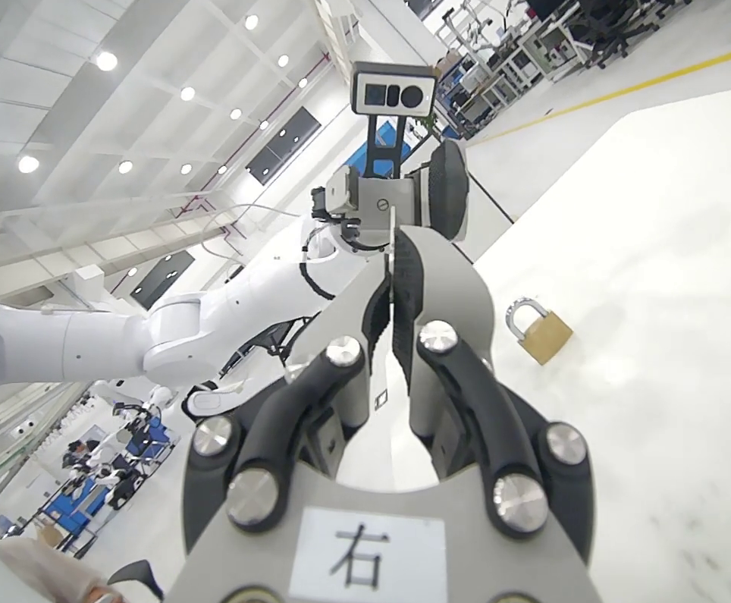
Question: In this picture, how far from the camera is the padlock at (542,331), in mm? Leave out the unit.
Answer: 336

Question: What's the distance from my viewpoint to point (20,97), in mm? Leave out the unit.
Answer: 2693

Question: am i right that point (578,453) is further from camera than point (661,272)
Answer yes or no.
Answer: no

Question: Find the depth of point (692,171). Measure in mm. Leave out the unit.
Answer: 339

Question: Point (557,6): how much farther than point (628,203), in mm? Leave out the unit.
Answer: 2898

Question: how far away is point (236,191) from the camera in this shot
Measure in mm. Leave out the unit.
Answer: 5929

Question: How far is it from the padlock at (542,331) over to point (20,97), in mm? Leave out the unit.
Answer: 4229

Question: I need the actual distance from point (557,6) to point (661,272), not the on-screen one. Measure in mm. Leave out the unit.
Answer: 4670

